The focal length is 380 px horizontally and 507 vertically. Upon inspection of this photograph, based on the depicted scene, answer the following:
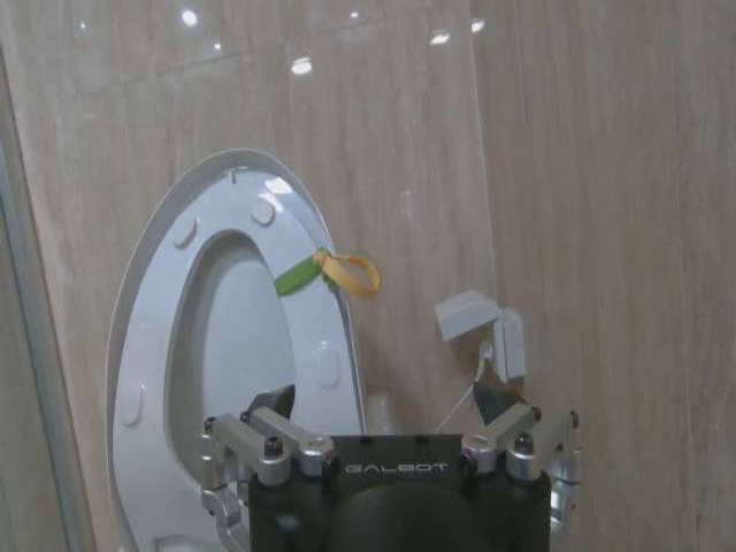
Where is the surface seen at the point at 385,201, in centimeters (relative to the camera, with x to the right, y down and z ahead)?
(3.1, -13.5, 82.9)

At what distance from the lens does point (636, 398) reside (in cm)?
37.4

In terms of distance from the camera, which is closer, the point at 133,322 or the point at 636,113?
the point at 636,113

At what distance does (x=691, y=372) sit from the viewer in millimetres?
300

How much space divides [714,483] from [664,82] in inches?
9.52

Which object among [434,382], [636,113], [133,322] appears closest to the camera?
[636,113]

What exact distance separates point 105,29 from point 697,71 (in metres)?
1.074

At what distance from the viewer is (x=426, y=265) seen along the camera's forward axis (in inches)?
32.40

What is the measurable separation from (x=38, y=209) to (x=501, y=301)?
1.045 metres

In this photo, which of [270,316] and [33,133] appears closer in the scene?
[270,316]

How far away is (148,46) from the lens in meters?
0.843

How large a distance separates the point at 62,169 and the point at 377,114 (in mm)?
726

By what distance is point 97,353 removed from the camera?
83.4 cm

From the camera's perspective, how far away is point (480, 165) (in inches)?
31.72

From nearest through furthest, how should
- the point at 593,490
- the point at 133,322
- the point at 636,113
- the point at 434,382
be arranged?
the point at 636,113, the point at 593,490, the point at 133,322, the point at 434,382

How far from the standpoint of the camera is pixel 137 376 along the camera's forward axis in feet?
1.784

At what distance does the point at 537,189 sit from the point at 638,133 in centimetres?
22.5

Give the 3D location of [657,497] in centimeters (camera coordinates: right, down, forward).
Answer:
(27.7, 15.6, 35.8)

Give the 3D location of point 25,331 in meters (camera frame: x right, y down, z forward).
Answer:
(-0.789, 0.084, 0.843)

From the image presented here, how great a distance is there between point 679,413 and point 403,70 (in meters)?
0.691

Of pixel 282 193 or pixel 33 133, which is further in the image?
pixel 33 133

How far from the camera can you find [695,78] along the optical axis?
0.272m

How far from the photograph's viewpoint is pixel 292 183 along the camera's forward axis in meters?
0.579
